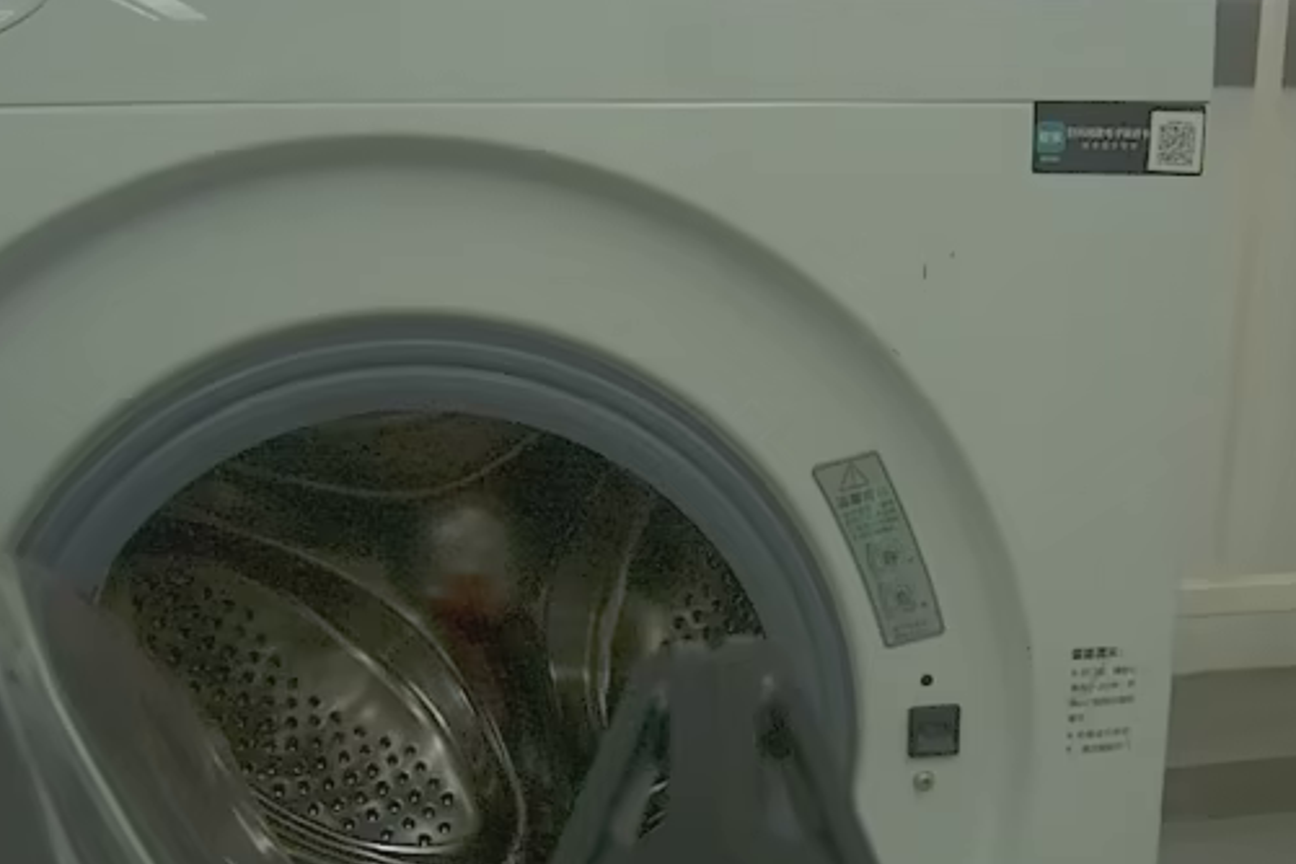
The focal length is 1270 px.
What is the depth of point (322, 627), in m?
0.80
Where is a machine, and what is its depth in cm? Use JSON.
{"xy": [474, 91], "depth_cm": 41.9}
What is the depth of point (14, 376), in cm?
42.9
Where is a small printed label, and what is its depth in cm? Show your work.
Position in the image: (1095, 135)
Edges: (1033, 137), (1204, 140)
Size in the image = sqrt((1204 - 1033)^2 + (140 - 137)^2) = 171 px
Real size ≈ 6.3 cm
Depth = focal length * real size / size in the image = 1270 * 6.3 / 171 = 46.8 cm
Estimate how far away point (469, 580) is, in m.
0.86
